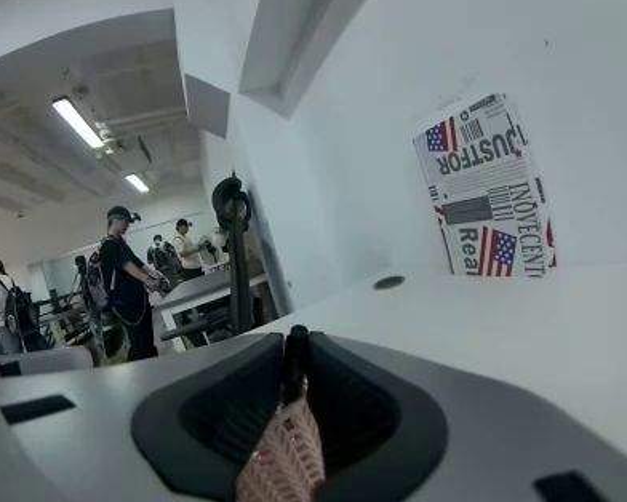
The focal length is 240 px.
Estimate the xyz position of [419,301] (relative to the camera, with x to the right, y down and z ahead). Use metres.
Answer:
(0.171, 0.084, 0.378)

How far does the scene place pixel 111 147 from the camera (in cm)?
264.3

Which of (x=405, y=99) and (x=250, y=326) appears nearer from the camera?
(x=405, y=99)

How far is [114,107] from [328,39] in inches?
133.37

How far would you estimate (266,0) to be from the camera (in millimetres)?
399

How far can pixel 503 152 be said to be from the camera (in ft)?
0.878

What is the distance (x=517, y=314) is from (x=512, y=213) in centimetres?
14.2

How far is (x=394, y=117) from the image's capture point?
1.416 feet

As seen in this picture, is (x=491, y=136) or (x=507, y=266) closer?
(x=491, y=136)

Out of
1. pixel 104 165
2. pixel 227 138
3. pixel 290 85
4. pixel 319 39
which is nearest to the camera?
pixel 319 39

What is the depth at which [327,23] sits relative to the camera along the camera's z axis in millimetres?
454

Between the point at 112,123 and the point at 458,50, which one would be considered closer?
the point at 458,50

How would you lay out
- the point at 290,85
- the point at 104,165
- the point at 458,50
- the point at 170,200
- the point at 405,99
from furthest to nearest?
1. the point at 170,200
2. the point at 104,165
3. the point at 290,85
4. the point at 405,99
5. the point at 458,50

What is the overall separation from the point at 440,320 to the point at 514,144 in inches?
9.94

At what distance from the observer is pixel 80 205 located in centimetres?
379.6

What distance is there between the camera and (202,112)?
37.10 inches

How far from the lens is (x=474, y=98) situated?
278mm

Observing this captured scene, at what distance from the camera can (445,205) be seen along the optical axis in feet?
1.274

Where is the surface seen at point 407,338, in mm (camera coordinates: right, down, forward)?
(118, 111, 294)

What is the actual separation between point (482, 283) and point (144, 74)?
3370 millimetres

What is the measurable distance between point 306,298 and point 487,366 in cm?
69.1

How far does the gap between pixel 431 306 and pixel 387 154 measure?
0.325m

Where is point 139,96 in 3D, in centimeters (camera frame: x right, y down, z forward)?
(-220.3, -189.9, 224.1)
